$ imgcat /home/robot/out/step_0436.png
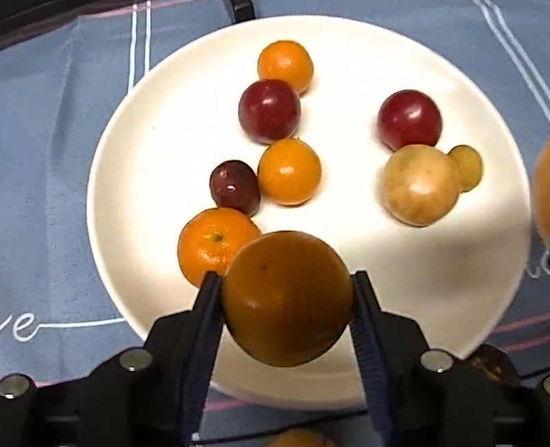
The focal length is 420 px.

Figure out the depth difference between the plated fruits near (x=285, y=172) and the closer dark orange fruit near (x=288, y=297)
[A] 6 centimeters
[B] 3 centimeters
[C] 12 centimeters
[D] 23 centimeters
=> [C]
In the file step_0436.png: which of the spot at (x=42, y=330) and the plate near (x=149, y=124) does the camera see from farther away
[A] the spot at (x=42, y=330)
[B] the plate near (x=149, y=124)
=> [B]
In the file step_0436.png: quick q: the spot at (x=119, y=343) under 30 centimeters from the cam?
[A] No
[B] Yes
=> [B]
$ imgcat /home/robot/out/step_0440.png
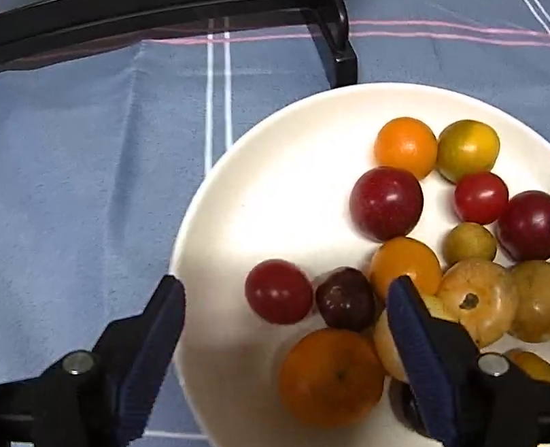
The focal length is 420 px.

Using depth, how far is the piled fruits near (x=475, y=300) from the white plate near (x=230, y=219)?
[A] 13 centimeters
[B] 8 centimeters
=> [A]
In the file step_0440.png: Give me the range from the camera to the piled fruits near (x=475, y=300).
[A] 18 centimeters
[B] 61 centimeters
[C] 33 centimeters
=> [A]
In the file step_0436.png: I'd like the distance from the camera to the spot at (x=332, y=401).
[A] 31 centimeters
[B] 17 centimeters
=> [B]
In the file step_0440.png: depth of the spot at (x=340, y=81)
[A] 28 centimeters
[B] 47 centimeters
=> [A]
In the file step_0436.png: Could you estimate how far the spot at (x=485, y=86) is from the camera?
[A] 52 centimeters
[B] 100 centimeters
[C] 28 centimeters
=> [C]
